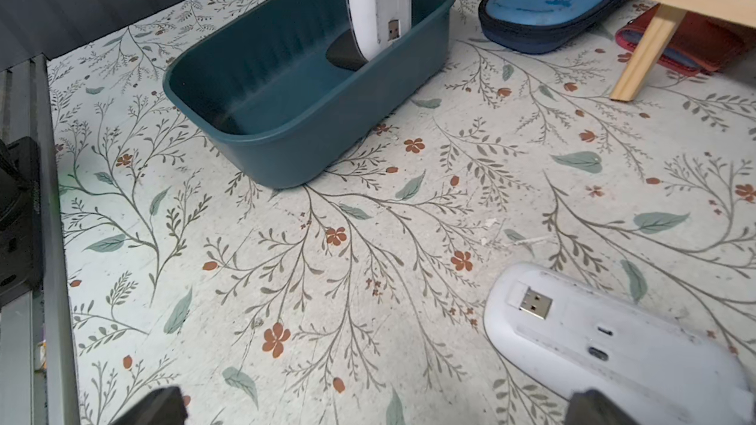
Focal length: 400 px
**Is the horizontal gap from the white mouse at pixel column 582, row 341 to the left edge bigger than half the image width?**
yes

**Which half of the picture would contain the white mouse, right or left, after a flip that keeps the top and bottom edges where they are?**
left

